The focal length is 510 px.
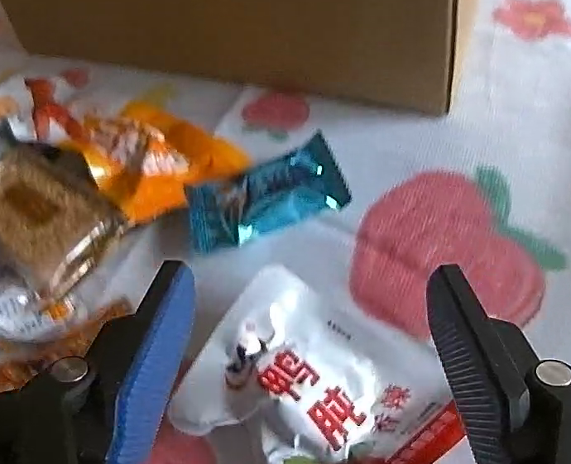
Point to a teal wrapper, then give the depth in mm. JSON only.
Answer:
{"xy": [271, 201], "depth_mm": 197}

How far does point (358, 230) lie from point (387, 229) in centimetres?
1.1

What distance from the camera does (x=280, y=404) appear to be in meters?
0.15

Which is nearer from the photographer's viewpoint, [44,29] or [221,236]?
[221,236]

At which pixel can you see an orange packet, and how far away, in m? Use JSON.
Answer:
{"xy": [159, 164], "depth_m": 0.212}

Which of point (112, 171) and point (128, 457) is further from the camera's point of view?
point (112, 171)

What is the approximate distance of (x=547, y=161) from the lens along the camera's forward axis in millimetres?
201

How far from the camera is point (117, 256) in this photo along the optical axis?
0.692 feet

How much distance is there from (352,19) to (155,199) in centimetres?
11.0

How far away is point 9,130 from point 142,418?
0.738ft

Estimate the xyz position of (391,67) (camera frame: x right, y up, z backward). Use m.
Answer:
(0.046, 0.072, -0.212)

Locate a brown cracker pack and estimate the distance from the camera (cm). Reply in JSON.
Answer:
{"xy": [35, 213], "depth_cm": 20.4}

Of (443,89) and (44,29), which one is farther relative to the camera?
(44,29)

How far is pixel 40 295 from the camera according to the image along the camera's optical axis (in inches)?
7.39

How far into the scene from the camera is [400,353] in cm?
16.8

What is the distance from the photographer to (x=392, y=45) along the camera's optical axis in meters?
0.20

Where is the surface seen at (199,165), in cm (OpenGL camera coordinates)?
(-3.8, 2.8, -22.0)

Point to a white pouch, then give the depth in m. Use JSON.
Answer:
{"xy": [324, 404], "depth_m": 0.151}

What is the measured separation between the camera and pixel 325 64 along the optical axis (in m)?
0.23

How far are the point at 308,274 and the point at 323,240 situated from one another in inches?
0.63

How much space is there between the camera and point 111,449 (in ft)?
0.23
